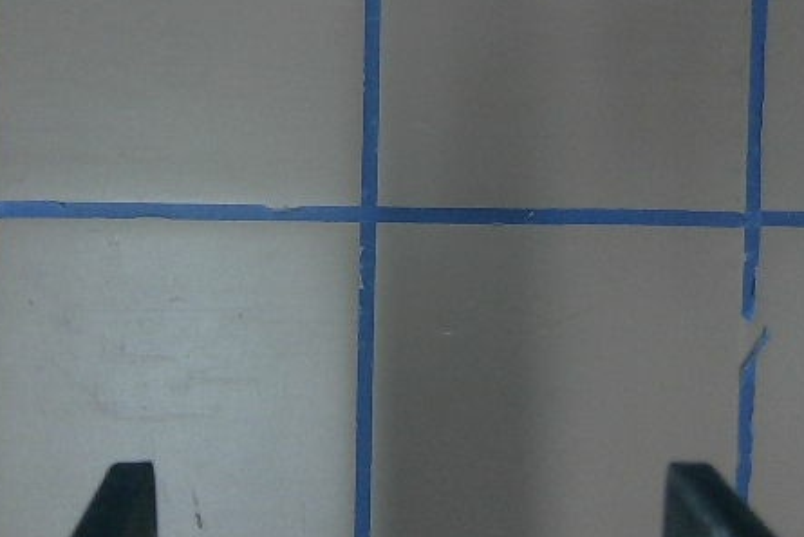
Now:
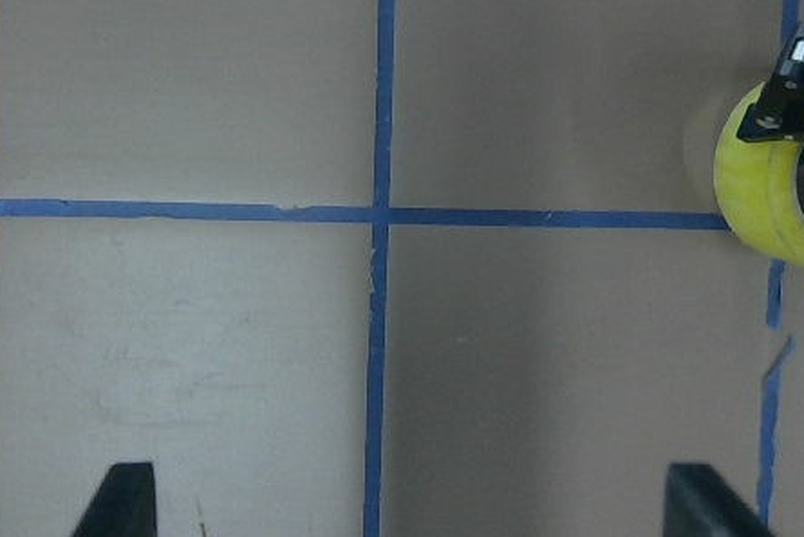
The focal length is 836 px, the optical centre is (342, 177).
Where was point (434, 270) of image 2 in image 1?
[421, 266]
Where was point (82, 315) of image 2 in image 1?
[80, 313]
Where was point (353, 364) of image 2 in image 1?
[343, 358]
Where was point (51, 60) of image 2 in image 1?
[50, 67]
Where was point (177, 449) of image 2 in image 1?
[174, 441]
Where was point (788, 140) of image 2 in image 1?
moved
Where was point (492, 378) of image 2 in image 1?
[478, 371]
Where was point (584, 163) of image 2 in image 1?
[564, 163]
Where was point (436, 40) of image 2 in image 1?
[421, 45]
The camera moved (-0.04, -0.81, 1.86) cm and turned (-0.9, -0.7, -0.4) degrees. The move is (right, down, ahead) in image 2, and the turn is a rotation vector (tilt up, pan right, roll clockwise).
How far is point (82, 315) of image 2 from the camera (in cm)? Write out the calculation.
Same point in image 1: (80, 313)
Lens distortion: small
With the camera's turn undone = (80, 313) rotated by (0.9, 0.7, 0.4) degrees = (91, 297)
Parallax in y = 297 - 315 = -18 px
Pixels from centre = 297 - 177 = 120 px
Depth = (focal length * move down - pixels from centre * move ahead) / parallax = (836 * (-0.81) - 120 * 1.86) / (-18) = (-677.16 - 223.2) / (-18) = -900.36 / (-18) = 50.0 cm
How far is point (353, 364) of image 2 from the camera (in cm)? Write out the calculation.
Same point in image 1: (343, 358)
Lens distortion: small
With the camera's turn undone = (343, 358) rotated by (0.9, 0.7, 0.4) degrees = (352, 344)
Parallax in y = 344 - 364 = -20 px
Pixels from centre = 344 - 177 = 167 px
Depth = (focal length * move down - pixels from centre * move ahead) / parallax = (836 * (-0.81) - 167 * 1.86) / (-20) = (-677.16 - 310.62) / (-20) = -987.78 / (-20) = 49.4 cm
